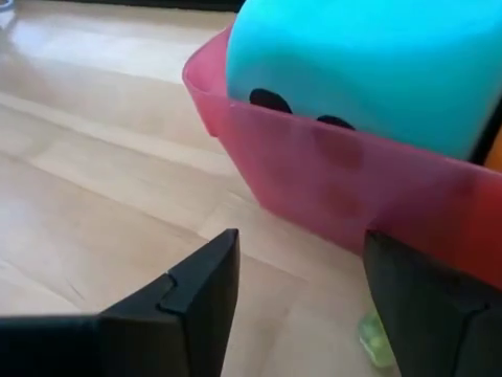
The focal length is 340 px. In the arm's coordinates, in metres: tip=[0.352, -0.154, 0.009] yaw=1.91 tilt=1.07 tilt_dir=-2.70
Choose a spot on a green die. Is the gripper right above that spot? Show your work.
Green die: at (374, 339)
Spot straight below the gripper: (314, 273)
Offset right in the image ≈ 0.017 m
Offset up in the image ≈ -0.024 m
Image right, in the arm's axes = (cos(yaw), sin(yaw)) = (cos(1.91), sin(1.91)) = (-0.333, 0.943)
Image up, in the arm's axes = (-sin(yaw), cos(yaw)) = (-0.943, -0.333)
Move = offset right × image right + offset up × image up = 0.017 × (-0.333, 0.943) + (-0.024) × (-0.943, -0.333) = (0.017, 0.024) m
Target = tip + move = (0.352, -0.154) + (0.017, 0.024) = (0.369, -0.130) m
Length of the move = √(0.017² + 0.024²) = 0.029 m
Lined up (within 0.02 m)? 0.029 ≥ 0.02, so no
